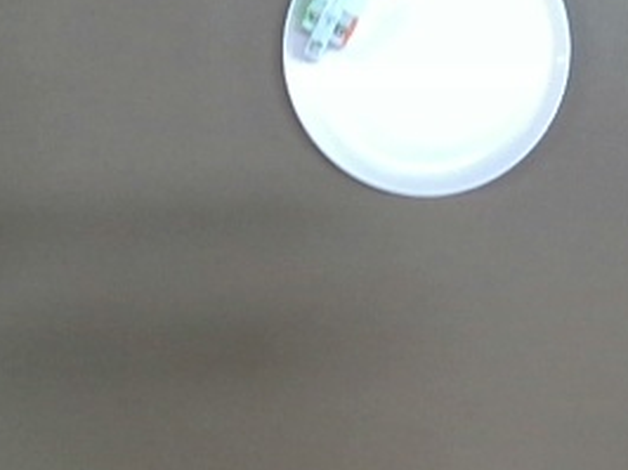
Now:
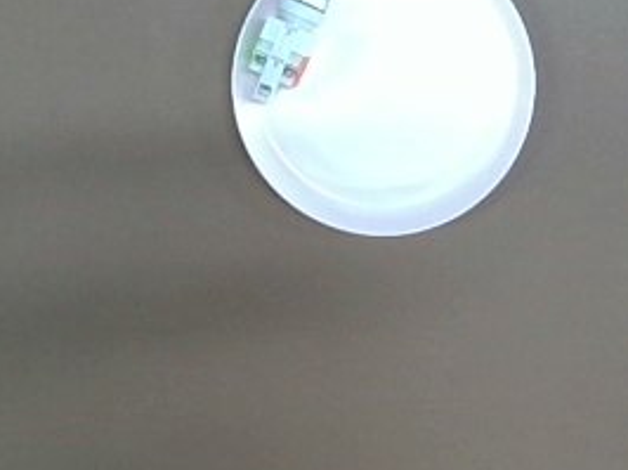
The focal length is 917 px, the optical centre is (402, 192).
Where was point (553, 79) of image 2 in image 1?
[586, 56]
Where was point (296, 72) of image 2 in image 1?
[346, 31]
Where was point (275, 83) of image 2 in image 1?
[325, 40]
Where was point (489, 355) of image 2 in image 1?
[510, 320]
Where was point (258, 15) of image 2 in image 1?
out of view
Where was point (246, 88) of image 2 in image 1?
[297, 46]
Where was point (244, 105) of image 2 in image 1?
[293, 62]
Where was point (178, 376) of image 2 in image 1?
[209, 323]
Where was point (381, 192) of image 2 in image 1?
[416, 154]
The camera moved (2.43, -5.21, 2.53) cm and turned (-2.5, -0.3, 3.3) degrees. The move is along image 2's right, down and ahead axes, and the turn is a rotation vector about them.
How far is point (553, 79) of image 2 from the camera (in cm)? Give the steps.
Match in image 1: (586, 56)
Lens distortion: small
With the camera's turn undone = (586, 56) rotated by (2.5, 0.3, -3.3) degrees = (583, 4)
Disparity in y = 4 − 79 = -75 px
Pixels from centre = 4 − 192 = -188 px
Depth = (focal length × move down − pixels from centre × move ahead) ÷ disparity = (917 × (-5.21) − (-188) × 2.53) ÷ (-75) = (-4777.57 − (-475.64)) ÷ (-75) = -4301.93 ÷ (-75) = 57.4 cm
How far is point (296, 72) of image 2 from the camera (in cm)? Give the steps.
Match in image 1: (346, 31)
Lens distortion: small
With the camera's turn undone = (346, 31) rotated by (2.5, 0.3, -3.3) degrees = (340, -7)
Disparity in y = -7 − 72 = -79 px
Pixels from centre = -7 − 192 = -199 px
Depth = (focal length × move down − pixels from centre × move ahead) ÷ disparity = (917 × (-5.21) − (-199) × 2.53) ÷ (-79) = (-4777.57 − (-503.47)) ÷ (-79) = -4274.1 ÷ (-79) = 54.1 cm
